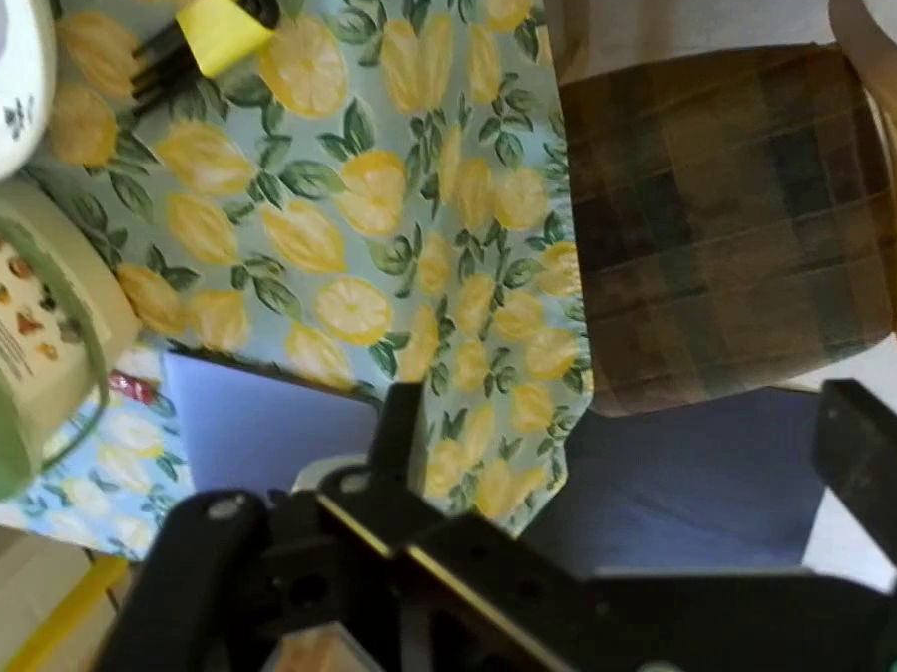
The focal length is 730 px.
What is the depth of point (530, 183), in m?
0.863
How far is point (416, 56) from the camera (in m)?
0.615
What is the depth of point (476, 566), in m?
0.089
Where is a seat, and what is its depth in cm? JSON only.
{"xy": [733, 223], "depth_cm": 84.4}
